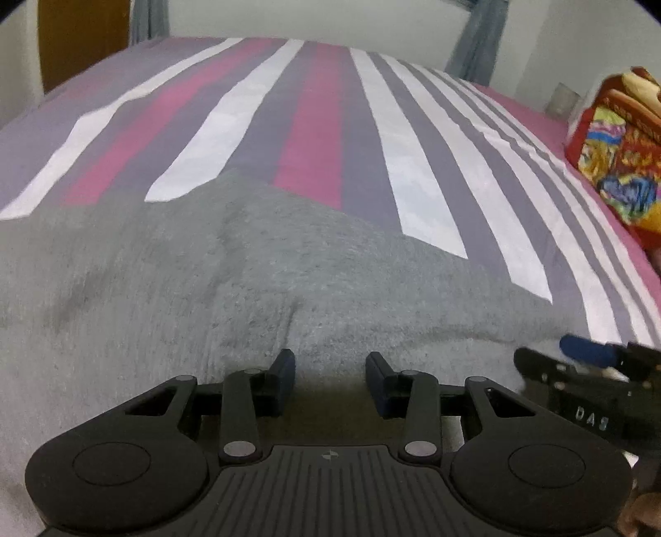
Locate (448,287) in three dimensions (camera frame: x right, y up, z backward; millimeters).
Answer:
(80, -1, -199)

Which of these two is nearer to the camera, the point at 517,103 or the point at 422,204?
the point at 422,204

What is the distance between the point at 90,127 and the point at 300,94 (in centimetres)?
30.6

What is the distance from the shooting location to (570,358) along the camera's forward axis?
185 mm

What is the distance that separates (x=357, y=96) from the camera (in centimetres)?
42.9

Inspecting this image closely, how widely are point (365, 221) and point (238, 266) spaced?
0.320 feet

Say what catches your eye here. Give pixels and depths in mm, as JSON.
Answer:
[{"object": "grey pants", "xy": [174, 298], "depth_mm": 156}]

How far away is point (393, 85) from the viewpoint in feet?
1.751

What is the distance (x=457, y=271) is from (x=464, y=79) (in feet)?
5.920

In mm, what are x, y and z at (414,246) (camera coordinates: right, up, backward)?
(61, 28, -215)

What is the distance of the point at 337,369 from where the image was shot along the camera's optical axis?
14.8cm

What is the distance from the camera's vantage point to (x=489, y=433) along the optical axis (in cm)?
6.1

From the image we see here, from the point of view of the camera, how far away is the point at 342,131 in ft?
1.065

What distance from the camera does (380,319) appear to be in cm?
17.3

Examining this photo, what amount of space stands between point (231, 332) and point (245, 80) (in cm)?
45.3

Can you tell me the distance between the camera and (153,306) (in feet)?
0.490

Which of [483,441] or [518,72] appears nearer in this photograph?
[483,441]

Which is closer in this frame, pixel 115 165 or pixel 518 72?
pixel 115 165
